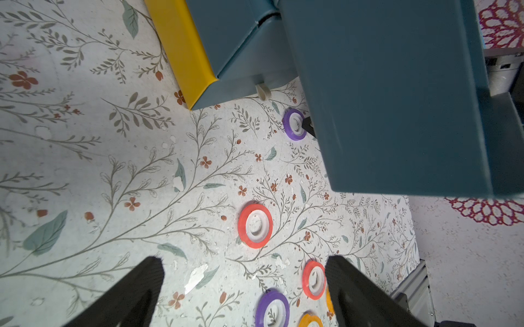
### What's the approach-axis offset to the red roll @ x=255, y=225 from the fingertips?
127 millimetres or so.

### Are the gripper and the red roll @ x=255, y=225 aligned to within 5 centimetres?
no

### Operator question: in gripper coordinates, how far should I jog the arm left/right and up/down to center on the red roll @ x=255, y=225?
You'd move 8 millimetres to the right and 99 millimetres down.

